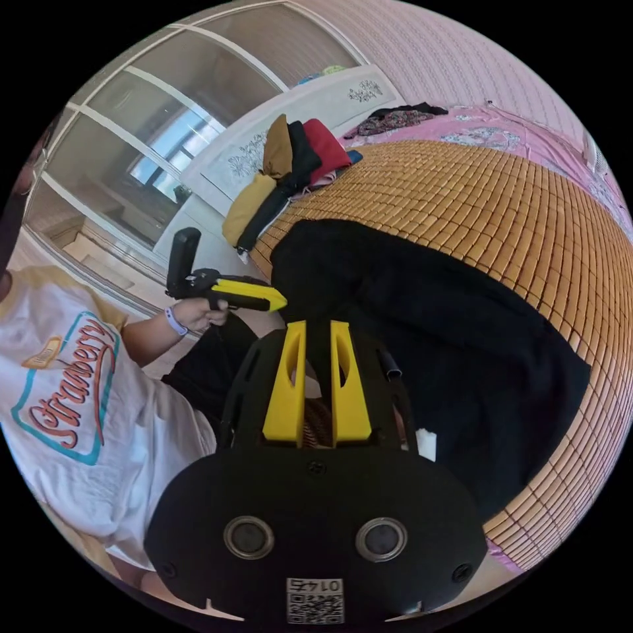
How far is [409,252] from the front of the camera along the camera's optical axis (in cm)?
27.2

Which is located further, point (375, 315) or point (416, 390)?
point (375, 315)

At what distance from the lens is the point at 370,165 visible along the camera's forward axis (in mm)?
530

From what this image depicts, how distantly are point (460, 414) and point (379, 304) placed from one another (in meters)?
0.184

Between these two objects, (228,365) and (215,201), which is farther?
(215,201)

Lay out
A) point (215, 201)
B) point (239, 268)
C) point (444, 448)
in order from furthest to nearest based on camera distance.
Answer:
point (239, 268) > point (215, 201) > point (444, 448)

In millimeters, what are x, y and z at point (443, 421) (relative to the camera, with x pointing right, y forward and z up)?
(143, 165, -113)

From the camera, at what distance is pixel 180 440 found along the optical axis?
19.6 centimetres

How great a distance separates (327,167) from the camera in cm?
54.1

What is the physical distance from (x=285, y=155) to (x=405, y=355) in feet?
2.570

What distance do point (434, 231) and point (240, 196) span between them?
776mm

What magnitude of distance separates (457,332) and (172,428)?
1.369 ft

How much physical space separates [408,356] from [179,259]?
1.074ft

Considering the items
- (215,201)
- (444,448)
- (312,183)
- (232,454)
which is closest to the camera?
(232,454)

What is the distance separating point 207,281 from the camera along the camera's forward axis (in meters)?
0.238

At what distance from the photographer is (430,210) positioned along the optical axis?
0.317 m

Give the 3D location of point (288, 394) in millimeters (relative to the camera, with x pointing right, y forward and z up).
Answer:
(-12, 71, -29)

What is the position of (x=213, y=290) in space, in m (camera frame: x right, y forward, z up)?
(-0.148, 0.236, 0.044)

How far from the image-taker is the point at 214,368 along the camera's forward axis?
332mm

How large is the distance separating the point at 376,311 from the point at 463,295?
129 mm

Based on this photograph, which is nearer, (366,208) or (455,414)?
(455,414)

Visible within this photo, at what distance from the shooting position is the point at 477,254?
0.761 ft

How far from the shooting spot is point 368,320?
27.3 centimetres
